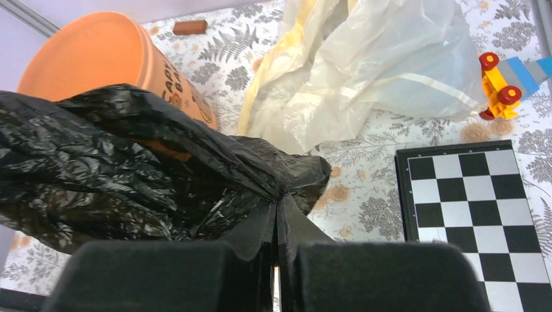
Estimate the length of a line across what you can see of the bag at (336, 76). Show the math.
True size ~ 36.1 cm
Opposite edges: (254, 76), (480, 76)
Size in the image = 480 - 254 = 226 px
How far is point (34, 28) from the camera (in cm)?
77.1
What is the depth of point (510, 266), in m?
0.36
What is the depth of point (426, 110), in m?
0.42
